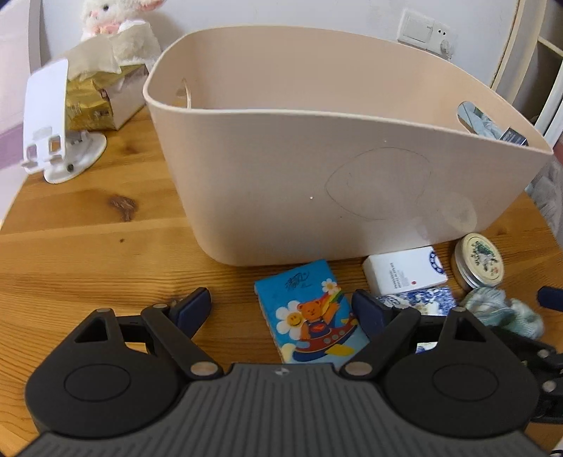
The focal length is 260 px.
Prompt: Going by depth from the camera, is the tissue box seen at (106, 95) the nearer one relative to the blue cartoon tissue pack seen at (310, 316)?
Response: no

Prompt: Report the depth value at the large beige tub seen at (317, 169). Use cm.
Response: 9.7 cm

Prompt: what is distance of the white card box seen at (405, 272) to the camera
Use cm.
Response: 16.6 cm

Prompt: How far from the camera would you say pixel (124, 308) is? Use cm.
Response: 15.0 cm

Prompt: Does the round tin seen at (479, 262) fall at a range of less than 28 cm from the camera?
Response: yes

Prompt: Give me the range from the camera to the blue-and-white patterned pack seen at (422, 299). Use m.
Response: 0.147 m

